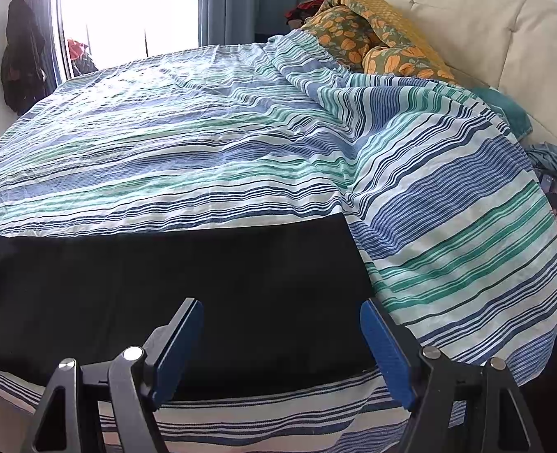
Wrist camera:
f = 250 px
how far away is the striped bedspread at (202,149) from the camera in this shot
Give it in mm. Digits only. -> 392
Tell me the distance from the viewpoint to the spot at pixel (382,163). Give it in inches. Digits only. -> 11.1
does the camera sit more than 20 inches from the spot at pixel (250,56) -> yes
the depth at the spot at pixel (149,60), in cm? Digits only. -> 113.7
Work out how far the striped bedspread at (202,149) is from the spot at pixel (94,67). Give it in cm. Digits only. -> 337.8
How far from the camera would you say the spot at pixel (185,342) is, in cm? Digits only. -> 8.8
